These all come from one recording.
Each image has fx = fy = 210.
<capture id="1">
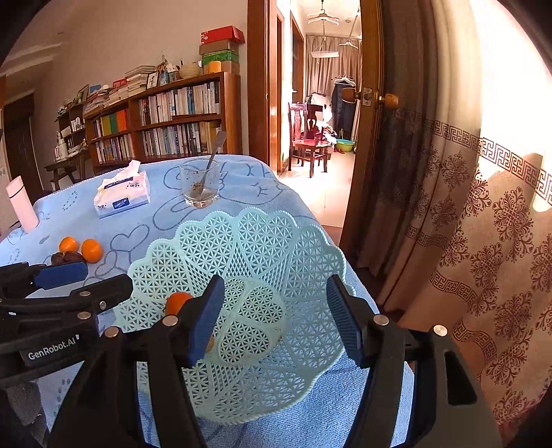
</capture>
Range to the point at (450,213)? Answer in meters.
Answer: Approx. 0.552 metres.
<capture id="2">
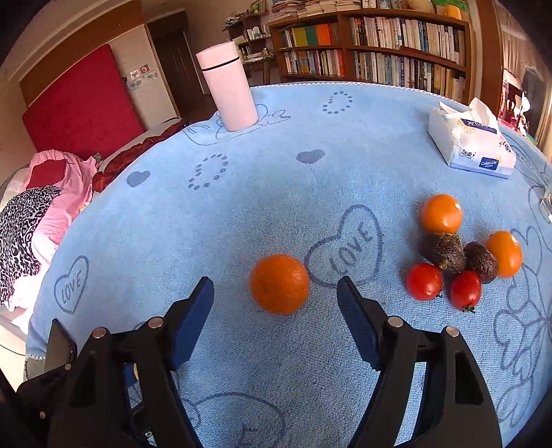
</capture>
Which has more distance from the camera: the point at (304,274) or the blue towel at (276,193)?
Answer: The blue towel at (276,193).
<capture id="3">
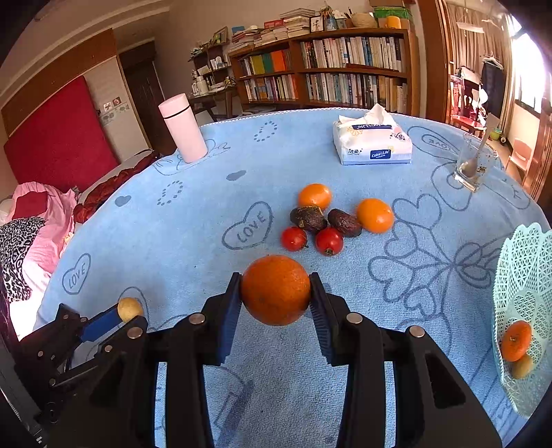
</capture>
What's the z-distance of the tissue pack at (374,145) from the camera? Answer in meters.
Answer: Approx. 0.284 metres.
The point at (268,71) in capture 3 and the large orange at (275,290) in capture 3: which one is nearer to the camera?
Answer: The large orange at (275,290) in capture 3.
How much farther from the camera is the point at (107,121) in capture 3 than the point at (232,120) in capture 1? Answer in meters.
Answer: 1.111 metres.
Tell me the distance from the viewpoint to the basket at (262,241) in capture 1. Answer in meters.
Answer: Approx. 0.239 metres.
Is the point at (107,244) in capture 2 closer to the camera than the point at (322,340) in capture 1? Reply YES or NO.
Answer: NO.
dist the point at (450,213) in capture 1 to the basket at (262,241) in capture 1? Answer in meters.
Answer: Approx. 0.710 metres.
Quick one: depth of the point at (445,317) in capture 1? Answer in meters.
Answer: Approx. 0.470 metres.
